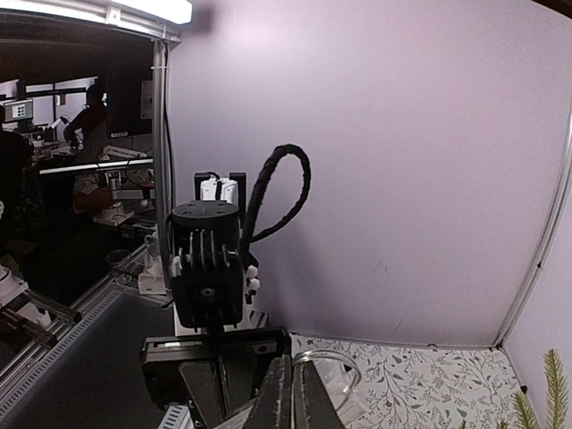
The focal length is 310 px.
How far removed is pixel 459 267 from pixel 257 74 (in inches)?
26.85

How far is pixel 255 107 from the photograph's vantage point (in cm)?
64.9

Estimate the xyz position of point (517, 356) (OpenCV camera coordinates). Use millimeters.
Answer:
(662, 411, 633)

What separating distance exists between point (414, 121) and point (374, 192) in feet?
0.607

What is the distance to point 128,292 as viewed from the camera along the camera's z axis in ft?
2.796

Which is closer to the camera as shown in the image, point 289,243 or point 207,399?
point 207,399

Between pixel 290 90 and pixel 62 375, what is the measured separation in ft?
2.794

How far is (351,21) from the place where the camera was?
0.544 meters

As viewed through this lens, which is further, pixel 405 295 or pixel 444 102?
pixel 405 295

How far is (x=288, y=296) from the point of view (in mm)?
809

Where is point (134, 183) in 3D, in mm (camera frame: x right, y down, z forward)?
(-461, -88, 838)

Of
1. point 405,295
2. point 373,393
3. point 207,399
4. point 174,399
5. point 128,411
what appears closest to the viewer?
point 207,399

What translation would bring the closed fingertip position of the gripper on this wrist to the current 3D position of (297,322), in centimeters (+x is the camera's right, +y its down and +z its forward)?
(2.6, 26.0, 74.3)

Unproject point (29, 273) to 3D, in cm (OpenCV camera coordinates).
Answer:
(-132.4, 31.2, 114.8)

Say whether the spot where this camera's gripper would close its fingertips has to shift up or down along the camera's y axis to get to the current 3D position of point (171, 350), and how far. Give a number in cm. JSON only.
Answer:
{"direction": "down", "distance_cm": 3.4}

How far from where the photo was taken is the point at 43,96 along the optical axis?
7.680ft

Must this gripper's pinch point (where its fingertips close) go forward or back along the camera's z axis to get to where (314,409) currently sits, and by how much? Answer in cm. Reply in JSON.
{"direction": "back", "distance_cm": 3.3}

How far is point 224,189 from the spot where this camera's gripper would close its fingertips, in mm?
373

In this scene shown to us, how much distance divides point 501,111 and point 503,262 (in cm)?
39.3

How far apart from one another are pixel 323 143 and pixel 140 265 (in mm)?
778

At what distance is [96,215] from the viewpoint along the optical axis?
4.047 feet

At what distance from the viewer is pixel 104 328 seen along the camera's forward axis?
0.690m

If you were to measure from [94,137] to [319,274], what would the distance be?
1.131 m

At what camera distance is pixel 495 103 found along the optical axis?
1.788ft

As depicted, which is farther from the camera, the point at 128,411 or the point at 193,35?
the point at 193,35

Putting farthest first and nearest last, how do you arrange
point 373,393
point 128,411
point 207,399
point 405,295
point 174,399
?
point 405,295, point 373,393, point 128,411, point 174,399, point 207,399

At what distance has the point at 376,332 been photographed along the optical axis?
806 mm
